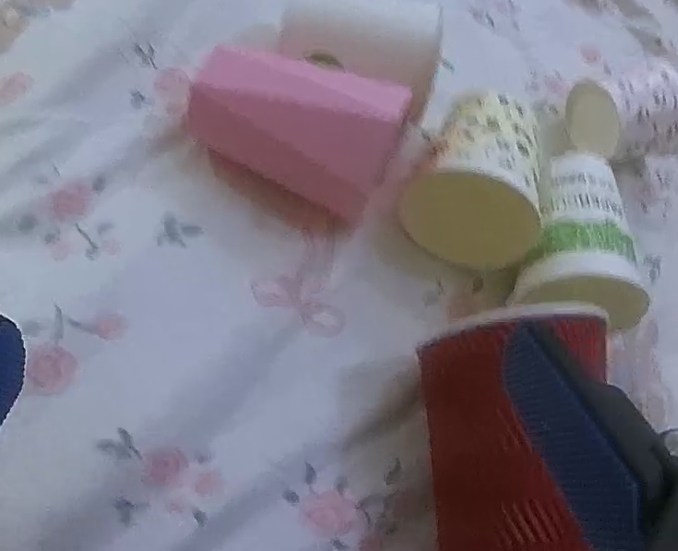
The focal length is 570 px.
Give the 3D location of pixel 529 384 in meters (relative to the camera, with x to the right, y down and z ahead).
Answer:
(0.039, 0.023, 0.110)

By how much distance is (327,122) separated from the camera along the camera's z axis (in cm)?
23.6

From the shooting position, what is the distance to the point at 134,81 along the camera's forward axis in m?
0.27

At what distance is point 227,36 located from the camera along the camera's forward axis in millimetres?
304

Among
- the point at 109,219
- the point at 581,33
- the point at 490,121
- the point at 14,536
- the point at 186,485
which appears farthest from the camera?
the point at 581,33

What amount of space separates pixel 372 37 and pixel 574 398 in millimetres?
220

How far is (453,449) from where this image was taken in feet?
0.70

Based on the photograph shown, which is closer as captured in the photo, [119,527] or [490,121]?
[119,527]

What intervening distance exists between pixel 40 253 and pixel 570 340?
0.719ft

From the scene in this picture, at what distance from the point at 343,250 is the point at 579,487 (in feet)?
0.66

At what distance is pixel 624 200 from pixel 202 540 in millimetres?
316

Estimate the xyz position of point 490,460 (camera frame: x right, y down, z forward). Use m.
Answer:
(0.057, 0.070, 0.199)

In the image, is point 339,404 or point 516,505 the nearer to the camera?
point 516,505

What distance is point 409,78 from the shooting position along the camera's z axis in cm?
26.3

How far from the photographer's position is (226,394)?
0.23 metres

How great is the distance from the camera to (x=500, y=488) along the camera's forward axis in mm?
195

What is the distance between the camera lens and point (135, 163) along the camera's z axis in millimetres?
259

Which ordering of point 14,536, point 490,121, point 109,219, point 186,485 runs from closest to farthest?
point 14,536
point 186,485
point 109,219
point 490,121

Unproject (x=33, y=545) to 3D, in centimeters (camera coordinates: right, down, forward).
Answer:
(-10.9, 11.0, 17.8)

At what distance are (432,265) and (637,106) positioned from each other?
163 mm

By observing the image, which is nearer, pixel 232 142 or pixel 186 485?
pixel 186 485

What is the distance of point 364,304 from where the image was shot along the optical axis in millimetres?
273

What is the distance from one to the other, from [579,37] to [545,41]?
0.04 meters
